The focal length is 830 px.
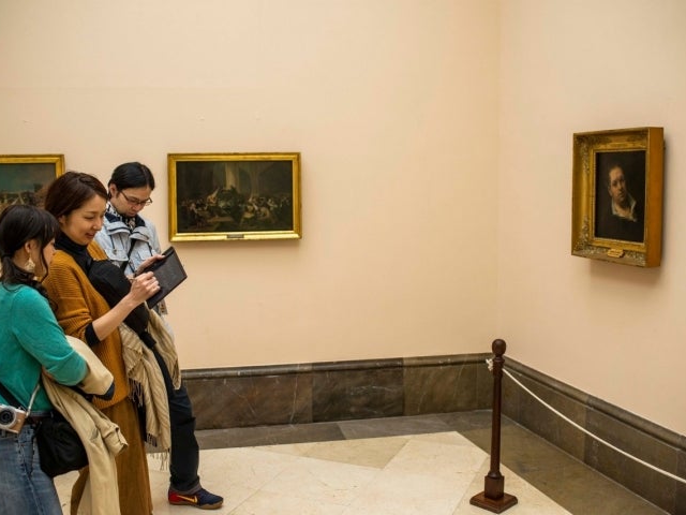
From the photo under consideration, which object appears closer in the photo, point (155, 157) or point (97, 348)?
point (97, 348)

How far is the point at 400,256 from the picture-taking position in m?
8.57

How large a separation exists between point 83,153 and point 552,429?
16.6ft

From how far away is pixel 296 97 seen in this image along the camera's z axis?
26.9 feet

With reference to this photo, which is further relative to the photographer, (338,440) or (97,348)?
(338,440)

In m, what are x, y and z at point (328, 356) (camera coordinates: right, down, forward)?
(-0.15, 1.01, 8.52)

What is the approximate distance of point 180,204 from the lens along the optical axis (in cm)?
800

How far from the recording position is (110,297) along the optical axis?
4.70 meters

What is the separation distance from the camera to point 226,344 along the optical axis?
8288mm

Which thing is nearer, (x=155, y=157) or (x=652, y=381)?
(x=652, y=381)

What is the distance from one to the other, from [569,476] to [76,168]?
205 inches

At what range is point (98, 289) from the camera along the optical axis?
15.3 feet

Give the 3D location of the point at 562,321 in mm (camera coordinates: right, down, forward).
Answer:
(1995, 580, 7600)

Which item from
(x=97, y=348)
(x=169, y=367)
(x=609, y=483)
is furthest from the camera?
(x=609, y=483)

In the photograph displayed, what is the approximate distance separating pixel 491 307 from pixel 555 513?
2998 millimetres

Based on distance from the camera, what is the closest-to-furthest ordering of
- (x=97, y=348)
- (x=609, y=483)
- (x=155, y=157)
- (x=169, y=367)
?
(x=97, y=348) < (x=169, y=367) < (x=609, y=483) < (x=155, y=157)

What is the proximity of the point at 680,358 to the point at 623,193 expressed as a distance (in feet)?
4.32

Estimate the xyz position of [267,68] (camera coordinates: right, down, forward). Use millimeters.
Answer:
(-734, -1838, 8108)

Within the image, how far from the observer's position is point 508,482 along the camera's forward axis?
6838mm

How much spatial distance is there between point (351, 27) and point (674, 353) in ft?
14.3

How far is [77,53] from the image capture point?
25.4ft

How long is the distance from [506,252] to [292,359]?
2.46m

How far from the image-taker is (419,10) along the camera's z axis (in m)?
8.38
